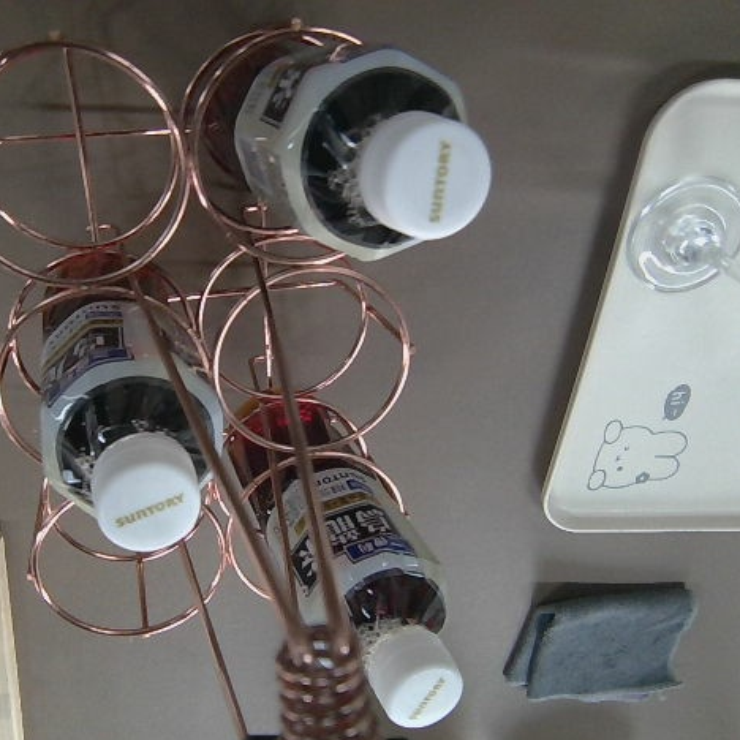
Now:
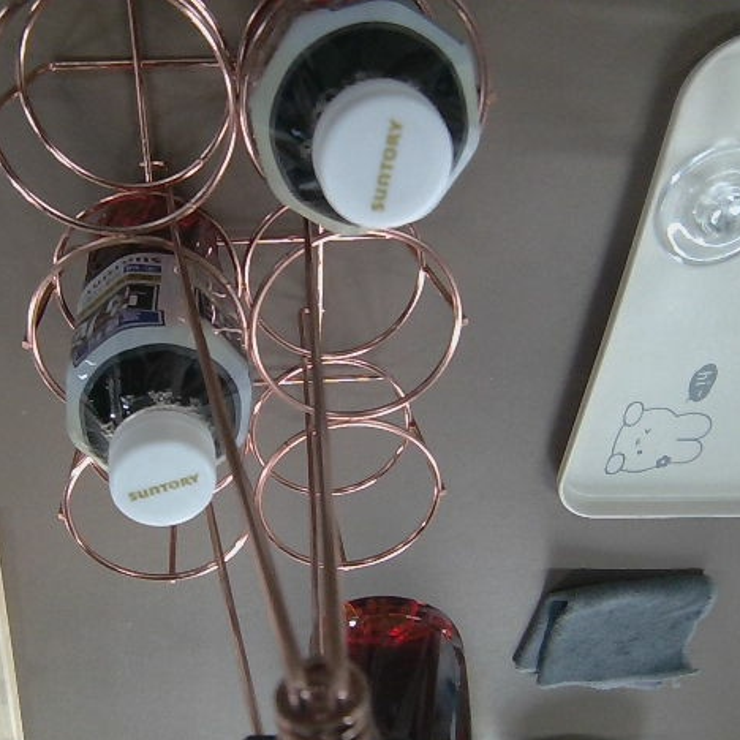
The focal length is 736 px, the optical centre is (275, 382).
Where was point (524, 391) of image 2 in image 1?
[508, 410]
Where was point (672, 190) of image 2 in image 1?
[643, 222]
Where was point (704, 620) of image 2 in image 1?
[687, 633]
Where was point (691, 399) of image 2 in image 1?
[667, 417]
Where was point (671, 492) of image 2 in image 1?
[651, 507]
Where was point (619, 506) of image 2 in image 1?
[601, 521]
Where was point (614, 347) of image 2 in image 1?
[592, 368]
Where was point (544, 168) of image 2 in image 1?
[523, 201]
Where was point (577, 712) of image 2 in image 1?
[567, 725]
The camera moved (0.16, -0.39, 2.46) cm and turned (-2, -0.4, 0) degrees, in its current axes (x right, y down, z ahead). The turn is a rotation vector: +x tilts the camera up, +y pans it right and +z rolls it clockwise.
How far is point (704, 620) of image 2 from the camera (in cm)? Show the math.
Match in image 1: (687, 633)
Lens distortion: small
Without the rotation = (687, 633) rotated by (2, 0.4, 0) degrees = (689, 606)
Shift in x = 689 - 704 = -15 px
Pixels from centre = 689 - 275 = 414 px
Depth = (focal length · move right - pixels from centre · move ahead) / shift = (736 · 0.16 - 414 · 2.46) / (-15) = (117.76 - 1018.44) / (-15) = -900.68 / (-15) = 60.0 cm
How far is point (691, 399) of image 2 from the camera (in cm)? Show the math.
Match in image 1: (667, 417)
Lens distortion: small
Without the rotation = (667, 417) rotated by (2, 0.4, 0) degrees = (673, 391)
Shift in x = 673 - 691 = -18 px
Pixels from centre = 673 - 275 = 398 px
Depth = (focal length · move right - pixels from centre · move ahead) / shift = (736 · 0.16 - 398 · 2.46) / (-18) = (117.76 - 979.08) / (-18) = -861.32 / (-18) = 47.9 cm
